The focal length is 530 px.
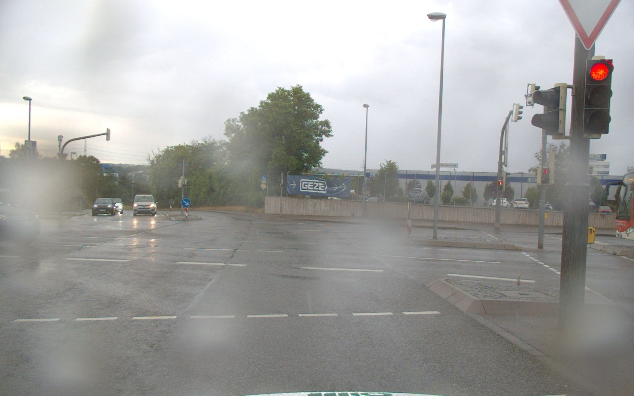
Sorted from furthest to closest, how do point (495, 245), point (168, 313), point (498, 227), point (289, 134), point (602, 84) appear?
point (289, 134), point (498, 227), point (495, 245), point (168, 313), point (602, 84)

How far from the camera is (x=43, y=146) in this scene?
38166 millimetres

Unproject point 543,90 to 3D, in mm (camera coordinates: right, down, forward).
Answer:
(2690, -1210, 6476)

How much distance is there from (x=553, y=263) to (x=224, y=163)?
61371 millimetres

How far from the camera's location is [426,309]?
7.33 meters

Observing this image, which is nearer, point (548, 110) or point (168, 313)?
point (548, 110)

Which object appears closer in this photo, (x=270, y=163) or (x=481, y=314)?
(x=481, y=314)

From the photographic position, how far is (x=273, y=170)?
55.2 m

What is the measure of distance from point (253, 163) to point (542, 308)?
45.9 meters

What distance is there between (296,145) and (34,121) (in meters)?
20.8

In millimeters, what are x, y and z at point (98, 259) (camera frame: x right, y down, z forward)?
(-5427, 1499, 12961)

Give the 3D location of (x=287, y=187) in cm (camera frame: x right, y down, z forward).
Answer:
(-292, -58, 4519)

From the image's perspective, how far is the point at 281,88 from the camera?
4917 cm

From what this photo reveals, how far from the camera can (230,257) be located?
13.6 m

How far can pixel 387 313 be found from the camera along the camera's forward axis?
7130 mm

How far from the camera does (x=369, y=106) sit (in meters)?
38.8

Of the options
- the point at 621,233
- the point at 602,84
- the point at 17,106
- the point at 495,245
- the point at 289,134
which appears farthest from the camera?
the point at 289,134

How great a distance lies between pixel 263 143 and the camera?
5291cm

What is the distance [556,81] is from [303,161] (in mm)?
45392

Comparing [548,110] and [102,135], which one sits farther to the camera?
[102,135]

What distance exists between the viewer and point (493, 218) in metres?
34.2

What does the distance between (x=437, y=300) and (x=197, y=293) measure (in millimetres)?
3712

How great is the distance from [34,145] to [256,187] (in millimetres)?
20623
